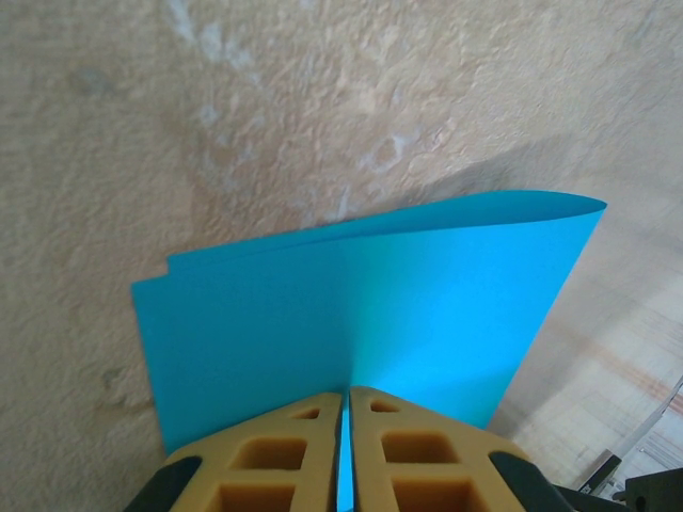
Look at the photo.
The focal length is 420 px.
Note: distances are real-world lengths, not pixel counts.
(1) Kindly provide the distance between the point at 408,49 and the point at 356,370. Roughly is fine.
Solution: Roughly 6 cm.
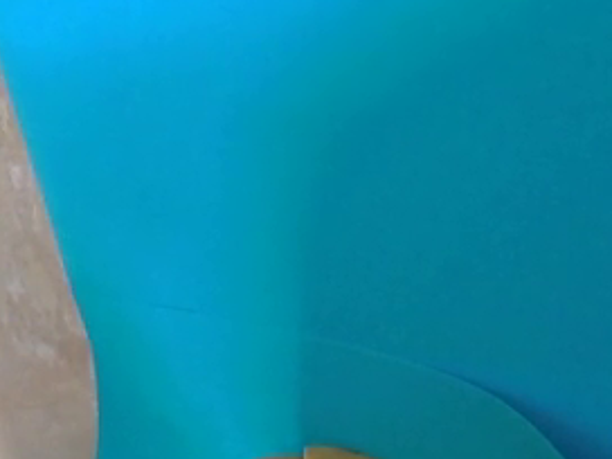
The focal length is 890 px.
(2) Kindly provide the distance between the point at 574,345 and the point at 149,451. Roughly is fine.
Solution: Roughly 7 cm.
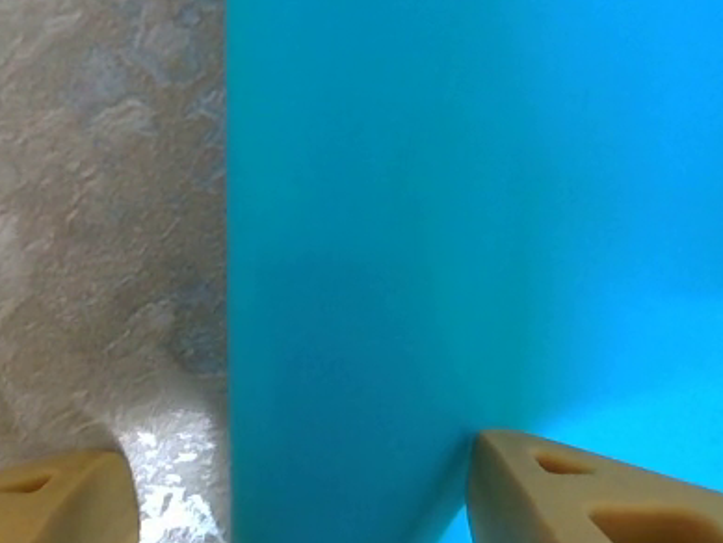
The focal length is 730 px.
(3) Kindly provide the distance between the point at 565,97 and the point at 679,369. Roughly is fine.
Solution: Roughly 4 cm.
